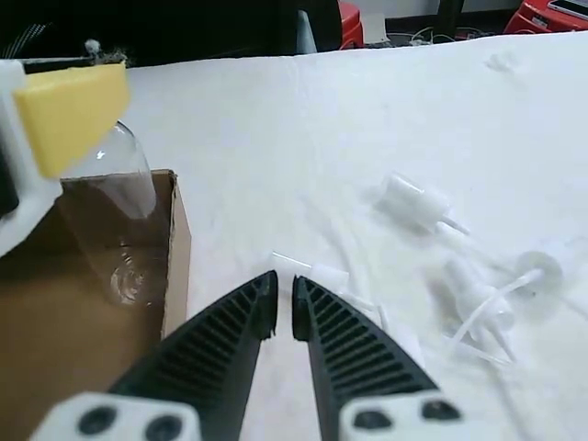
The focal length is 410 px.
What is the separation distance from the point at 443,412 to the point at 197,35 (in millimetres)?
558

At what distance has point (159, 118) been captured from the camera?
331mm

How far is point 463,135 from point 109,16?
1.383 feet

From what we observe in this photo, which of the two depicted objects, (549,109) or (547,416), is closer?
(547,416)

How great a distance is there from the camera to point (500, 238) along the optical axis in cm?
24.5

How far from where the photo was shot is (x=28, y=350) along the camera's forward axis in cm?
19.8

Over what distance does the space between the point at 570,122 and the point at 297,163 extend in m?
0.216

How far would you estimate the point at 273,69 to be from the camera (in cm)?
37.9

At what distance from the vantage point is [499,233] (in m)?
0.247

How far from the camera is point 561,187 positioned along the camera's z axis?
27.3 centimetres

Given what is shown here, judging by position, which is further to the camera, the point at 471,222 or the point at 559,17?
the point at 559,17

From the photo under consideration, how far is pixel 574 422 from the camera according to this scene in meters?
0.175

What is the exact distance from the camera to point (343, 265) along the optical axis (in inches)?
9.19

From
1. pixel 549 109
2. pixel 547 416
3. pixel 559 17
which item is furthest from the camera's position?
pixel 559 17

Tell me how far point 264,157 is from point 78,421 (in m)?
0.241

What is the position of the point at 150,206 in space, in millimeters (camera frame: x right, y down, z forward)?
(-67, -6, 184)

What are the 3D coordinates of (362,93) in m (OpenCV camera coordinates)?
(0.051, -0.108, 0.352)

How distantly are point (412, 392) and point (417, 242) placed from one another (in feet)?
0.553

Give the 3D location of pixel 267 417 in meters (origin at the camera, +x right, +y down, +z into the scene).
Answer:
(-0.015, 0.085, 0.179)

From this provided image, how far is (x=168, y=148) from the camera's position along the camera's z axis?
30.6 centimetres

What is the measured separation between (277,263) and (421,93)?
8.67 inches

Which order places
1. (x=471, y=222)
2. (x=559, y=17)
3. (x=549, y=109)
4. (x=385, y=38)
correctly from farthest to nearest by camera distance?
(x=385, y=38)
(x=559, y=17)
(x=549, y=109)
(x=471, y=222)

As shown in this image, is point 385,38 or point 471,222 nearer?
point 471,222
